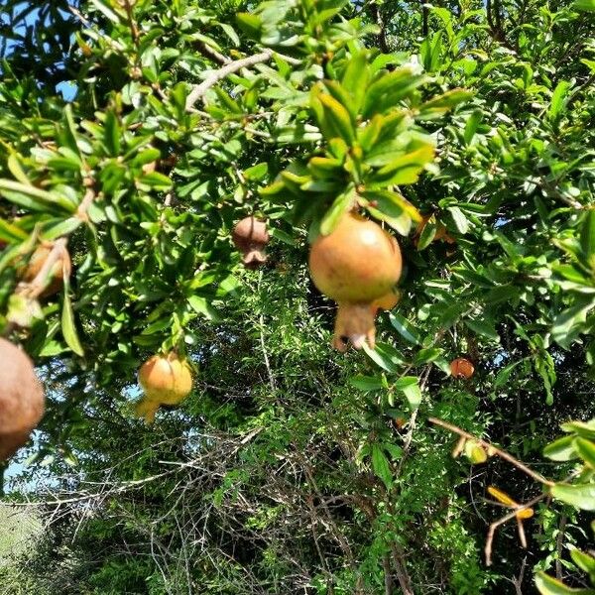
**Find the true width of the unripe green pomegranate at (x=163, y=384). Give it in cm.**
4.8

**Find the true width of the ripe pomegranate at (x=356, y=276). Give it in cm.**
6.2

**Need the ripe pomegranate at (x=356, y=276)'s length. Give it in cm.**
9.5

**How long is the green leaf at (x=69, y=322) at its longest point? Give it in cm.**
5.4

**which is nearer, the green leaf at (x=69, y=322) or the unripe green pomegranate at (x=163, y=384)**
green leaf

